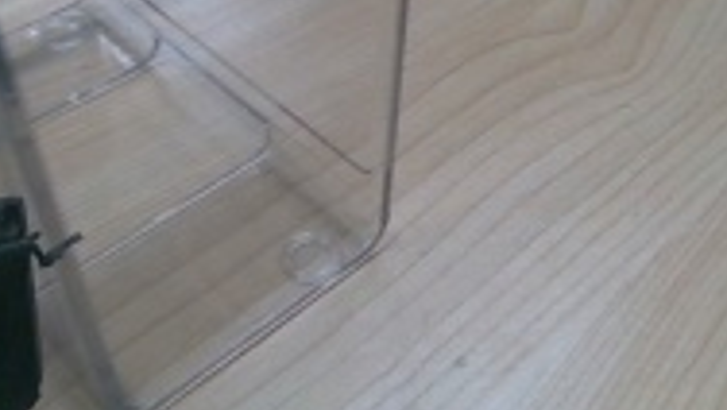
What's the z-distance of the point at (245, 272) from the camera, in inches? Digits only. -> 8.4
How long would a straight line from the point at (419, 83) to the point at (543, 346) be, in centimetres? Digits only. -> 9.8
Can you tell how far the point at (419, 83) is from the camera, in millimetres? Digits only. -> 266
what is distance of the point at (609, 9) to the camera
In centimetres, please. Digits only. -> 29.5
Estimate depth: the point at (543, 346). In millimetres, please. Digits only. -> 205
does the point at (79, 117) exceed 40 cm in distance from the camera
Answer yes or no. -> no
